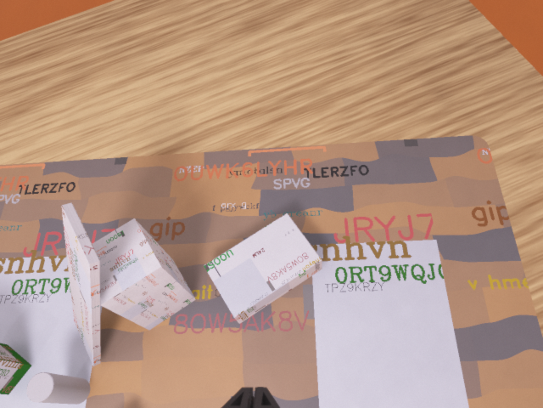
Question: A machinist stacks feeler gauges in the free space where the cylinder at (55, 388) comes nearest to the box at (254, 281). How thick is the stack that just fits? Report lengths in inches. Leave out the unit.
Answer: 5.5

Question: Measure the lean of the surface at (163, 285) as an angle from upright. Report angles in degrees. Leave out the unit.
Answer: 0

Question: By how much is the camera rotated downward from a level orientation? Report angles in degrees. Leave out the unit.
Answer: 63

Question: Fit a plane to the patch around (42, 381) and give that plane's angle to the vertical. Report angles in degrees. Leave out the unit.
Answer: 90

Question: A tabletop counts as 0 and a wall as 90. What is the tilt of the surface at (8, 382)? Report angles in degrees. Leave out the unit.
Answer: 90

